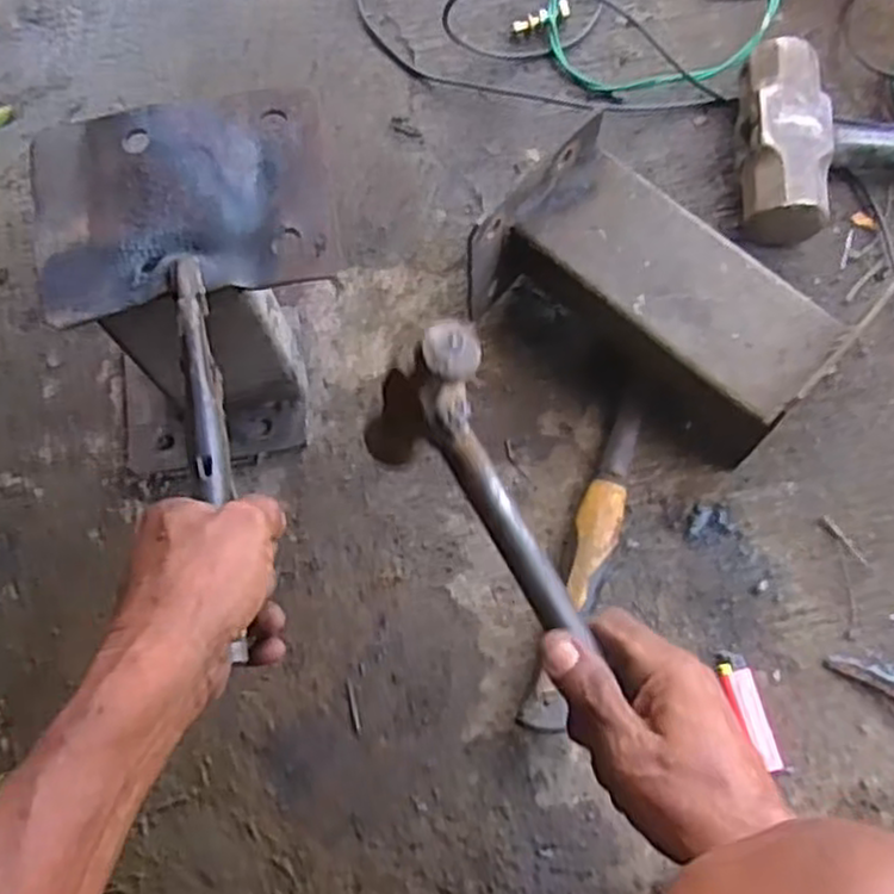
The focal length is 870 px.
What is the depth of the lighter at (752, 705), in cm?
59.1
